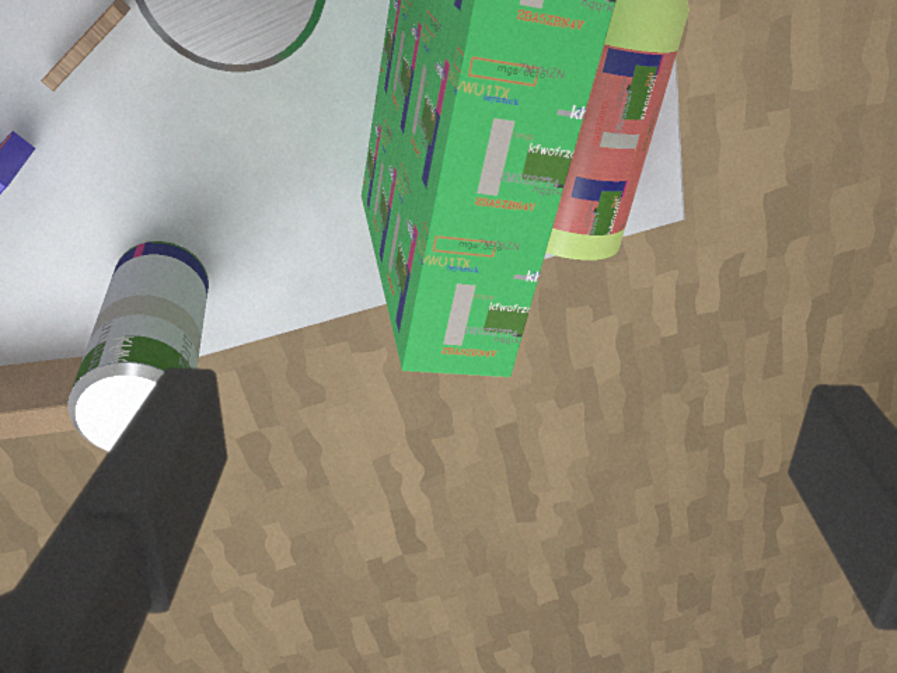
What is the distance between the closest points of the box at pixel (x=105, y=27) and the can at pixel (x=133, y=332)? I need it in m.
0.094

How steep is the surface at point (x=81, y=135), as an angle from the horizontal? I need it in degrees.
0

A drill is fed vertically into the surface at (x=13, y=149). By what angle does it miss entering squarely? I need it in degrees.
90

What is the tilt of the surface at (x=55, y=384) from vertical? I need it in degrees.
0

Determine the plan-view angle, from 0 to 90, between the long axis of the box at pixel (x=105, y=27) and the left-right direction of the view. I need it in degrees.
40

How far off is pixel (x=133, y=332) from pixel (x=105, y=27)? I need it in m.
0.146

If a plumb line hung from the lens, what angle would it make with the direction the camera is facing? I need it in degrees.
34

